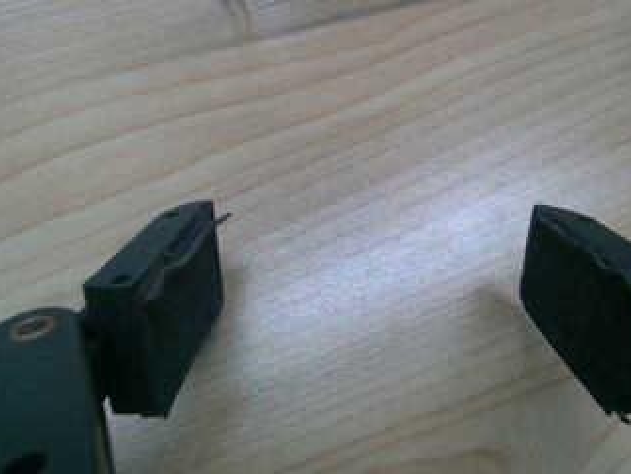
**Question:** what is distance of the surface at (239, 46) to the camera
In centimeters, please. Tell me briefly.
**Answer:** The surface at (239, 46) lies at roughly 15 cm from the camera.

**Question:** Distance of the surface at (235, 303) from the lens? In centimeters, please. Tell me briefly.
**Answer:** The surface at (235, 303) has a depth from the camera of 11 cm.

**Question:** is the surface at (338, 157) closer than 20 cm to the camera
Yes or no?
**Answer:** yes

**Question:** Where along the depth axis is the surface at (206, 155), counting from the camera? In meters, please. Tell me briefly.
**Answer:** Looking through the camera, the surface at (206, 155) is about 0.13 m away.

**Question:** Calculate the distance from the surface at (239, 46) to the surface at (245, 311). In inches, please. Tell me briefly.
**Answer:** The 3D distance between the surface at (239, 46) and the surface at (245, 311) comes to 4 in.

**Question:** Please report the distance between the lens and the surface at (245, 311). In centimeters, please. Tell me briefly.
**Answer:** The range from the camera to the surface at (245, 311) is 11 cm.

